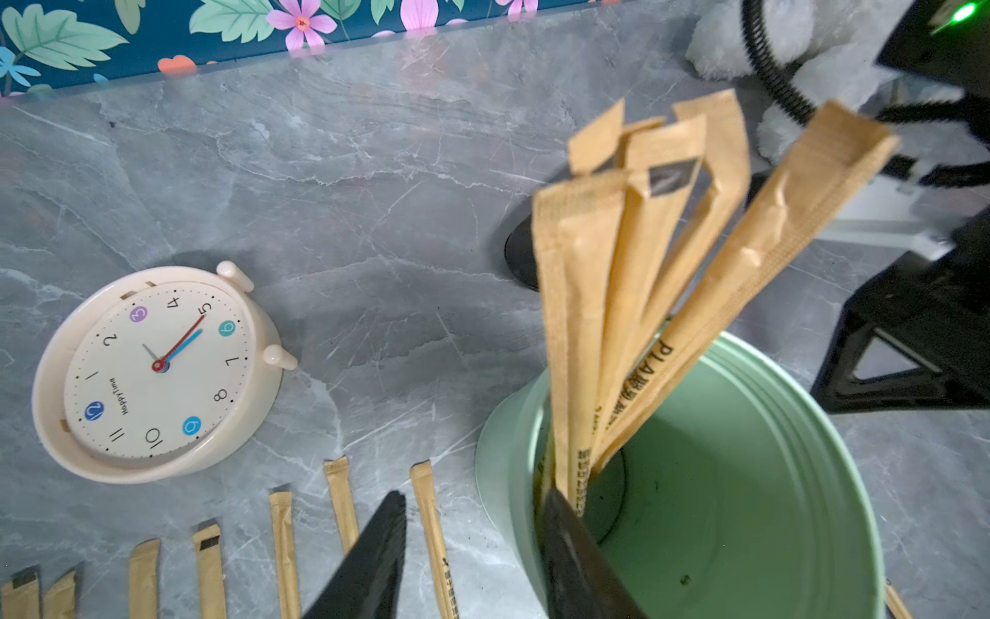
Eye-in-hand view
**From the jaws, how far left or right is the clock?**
left: 0.196 m

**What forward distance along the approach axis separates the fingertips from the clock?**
0.116 m

